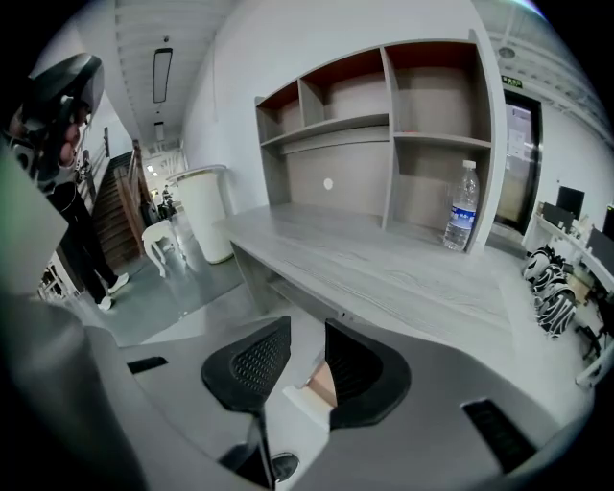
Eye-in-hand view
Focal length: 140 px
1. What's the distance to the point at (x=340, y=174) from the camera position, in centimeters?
Close to 58.2cm.
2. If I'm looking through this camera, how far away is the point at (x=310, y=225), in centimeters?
The camera is 49.5cm from the point at (x=310, y=225).
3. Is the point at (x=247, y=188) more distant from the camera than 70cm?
yep
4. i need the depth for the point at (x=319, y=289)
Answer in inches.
Its depth is about 9.4in.
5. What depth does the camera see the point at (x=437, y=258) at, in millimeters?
Around 270mm.
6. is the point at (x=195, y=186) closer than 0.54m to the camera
nope
